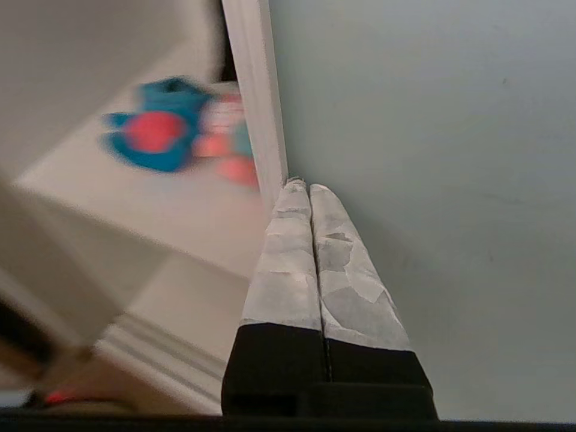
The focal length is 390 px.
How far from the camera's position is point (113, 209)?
51.6 centimetres

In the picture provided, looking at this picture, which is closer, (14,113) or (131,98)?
(14,113)

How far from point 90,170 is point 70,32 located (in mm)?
223

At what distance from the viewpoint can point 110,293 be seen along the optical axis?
871 mm

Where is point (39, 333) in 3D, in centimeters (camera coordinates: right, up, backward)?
(-64.6, -30.5, -96.1)

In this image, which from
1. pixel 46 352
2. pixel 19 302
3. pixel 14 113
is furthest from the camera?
pixel 46 352

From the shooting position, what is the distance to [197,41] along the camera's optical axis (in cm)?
78.8

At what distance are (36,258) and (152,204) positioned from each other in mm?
336

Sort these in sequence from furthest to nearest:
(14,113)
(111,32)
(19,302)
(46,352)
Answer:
(46,352), (19,302), (111,32), (14,113)

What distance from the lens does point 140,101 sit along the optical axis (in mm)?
541

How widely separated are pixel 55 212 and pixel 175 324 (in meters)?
0.396

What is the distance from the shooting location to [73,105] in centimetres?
62.7

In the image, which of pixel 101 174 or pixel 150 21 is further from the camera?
pixel 150 21

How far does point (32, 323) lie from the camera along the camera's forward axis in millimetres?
955

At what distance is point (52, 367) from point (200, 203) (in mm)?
761

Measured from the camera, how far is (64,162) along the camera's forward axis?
0.588 meters

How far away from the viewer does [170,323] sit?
918 millimetres

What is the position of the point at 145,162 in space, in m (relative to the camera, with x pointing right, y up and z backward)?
(-0.198, 0.074, -0.524)

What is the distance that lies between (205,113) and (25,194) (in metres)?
0.340

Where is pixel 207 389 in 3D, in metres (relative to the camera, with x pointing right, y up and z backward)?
(-0.175, -0.376, -0.823)

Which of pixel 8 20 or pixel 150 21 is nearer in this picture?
pixel 8 20

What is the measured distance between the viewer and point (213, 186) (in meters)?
0.531

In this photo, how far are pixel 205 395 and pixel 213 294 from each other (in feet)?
0.775
